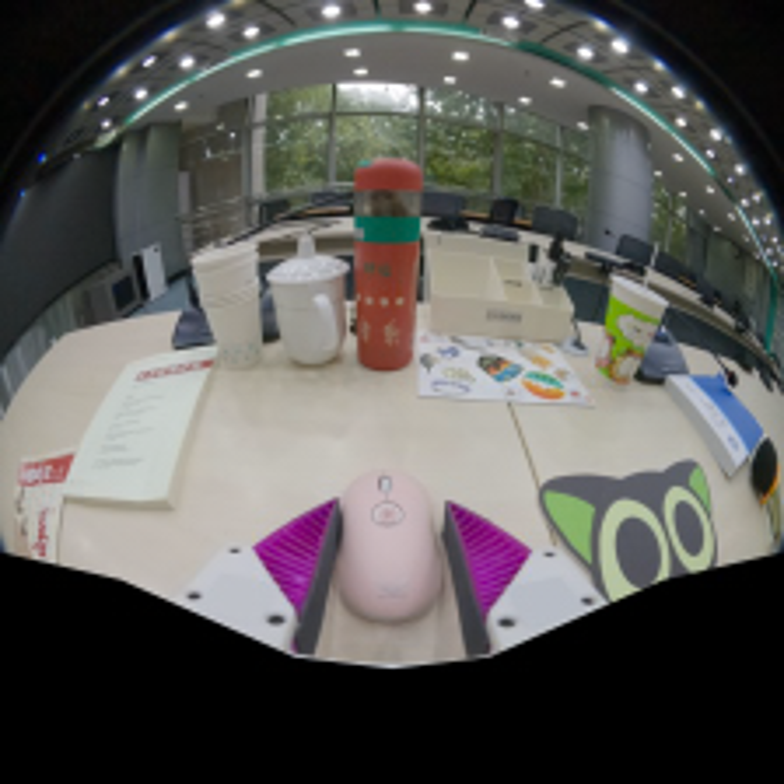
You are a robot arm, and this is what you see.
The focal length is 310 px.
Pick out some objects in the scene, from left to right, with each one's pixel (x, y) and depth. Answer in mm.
1. white paper cup: [236, 330]; 309 mm
2. white lidded mug: [309, 288]; 276 mm
3. red water bottle: [386, 190]; 231 mm
4. pink computer mouse: [390, 554]; 131 mm
5. beige desk organizer: [474, 285]; 428 mm
6. sticker sheet: [484, 369]; 349 mm
7. green paper cup: [635, 313]; 261 mm

